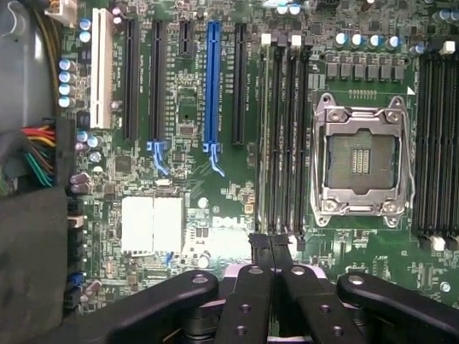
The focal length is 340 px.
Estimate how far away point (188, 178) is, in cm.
25.9
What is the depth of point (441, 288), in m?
0.268
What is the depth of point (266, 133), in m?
0.256
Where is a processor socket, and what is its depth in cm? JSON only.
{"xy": [362, 172], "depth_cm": 26.0}
